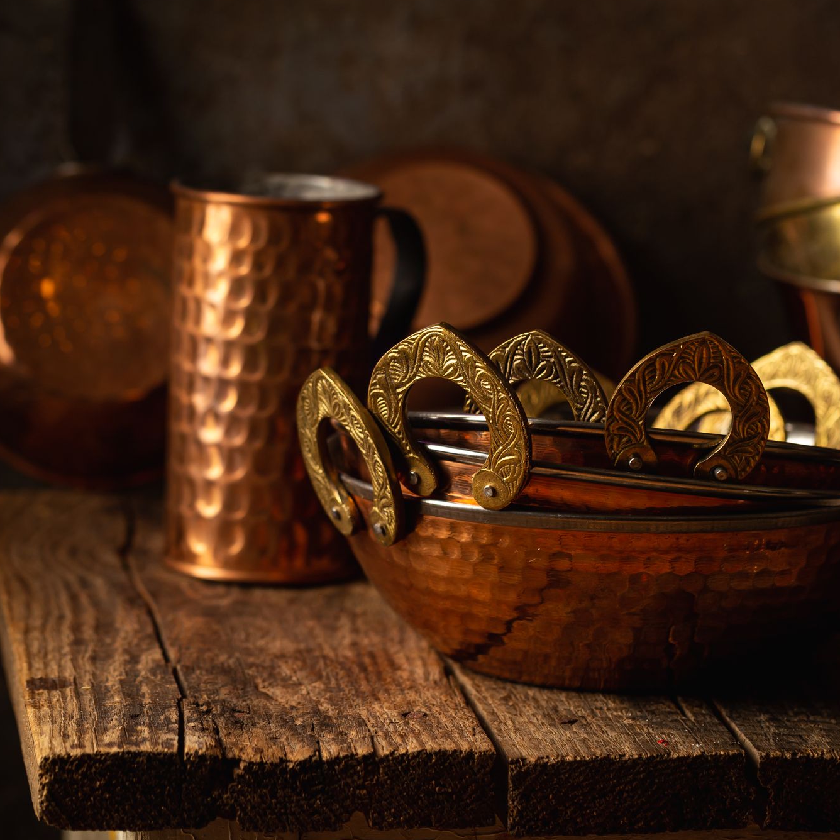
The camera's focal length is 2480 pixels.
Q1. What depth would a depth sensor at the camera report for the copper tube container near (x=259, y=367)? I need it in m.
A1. 0.914

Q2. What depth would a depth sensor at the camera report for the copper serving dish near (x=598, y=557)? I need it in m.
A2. 0.779

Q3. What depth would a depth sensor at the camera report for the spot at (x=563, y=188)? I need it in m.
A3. 1.110

